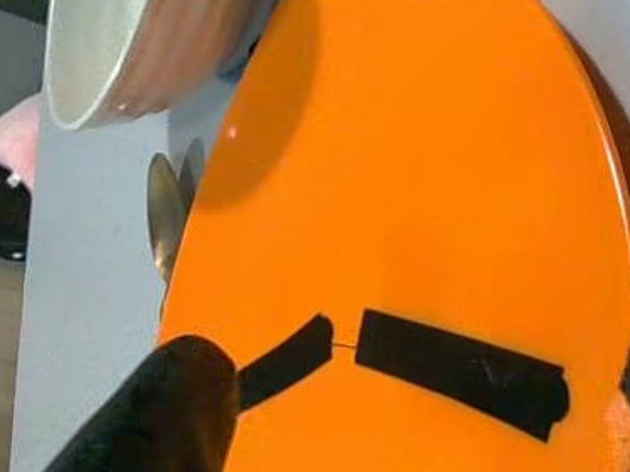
From the viewpoint of this shot, is the spot at pixel (384,107) under 50 cm away?
a: Yes b: No
a
Camera-to-spot at pixel (304,322) range?
a: 7.4 cm b: 10.8 cm c: 15.8 cm d: 23.1 cm
d
Which is closest to the camera between the spot at pixel (391,343) and the spot at pixel (218,300)?
a: the spot at pixel (218,300) b: the spot at pixel (391,343)
b
From this vantage point, how far off is the spot at pixel (590,191)?
a: 13.4 cm b: 6.1 cm c: 9.1 cm
a
In this picture, how far from the camera is the spot at pixel (68,16)?
a: 34.4 cm b: 55.4 cm
a
What's the z-distance of the spot at pixel (96,471) from the camera?
a: 6.9 cm b: 3.2 cm c: 1.5 cm d: 14.6 cm
a
